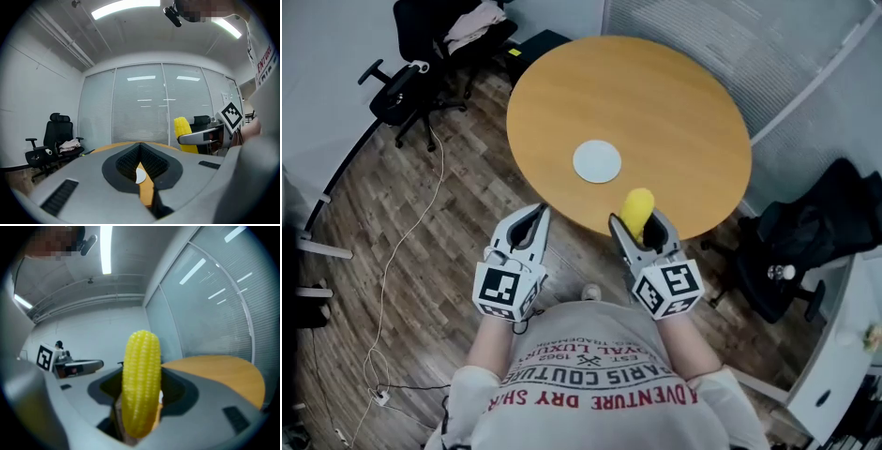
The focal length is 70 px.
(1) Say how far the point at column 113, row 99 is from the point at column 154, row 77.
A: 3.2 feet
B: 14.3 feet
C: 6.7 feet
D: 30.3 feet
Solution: A
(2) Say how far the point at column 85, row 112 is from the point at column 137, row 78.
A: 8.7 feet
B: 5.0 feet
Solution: B
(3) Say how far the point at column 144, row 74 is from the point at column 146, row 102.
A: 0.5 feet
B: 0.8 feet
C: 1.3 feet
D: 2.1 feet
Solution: D
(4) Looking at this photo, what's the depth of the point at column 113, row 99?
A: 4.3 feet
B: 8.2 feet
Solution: A
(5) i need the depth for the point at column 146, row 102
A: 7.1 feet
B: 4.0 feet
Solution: B
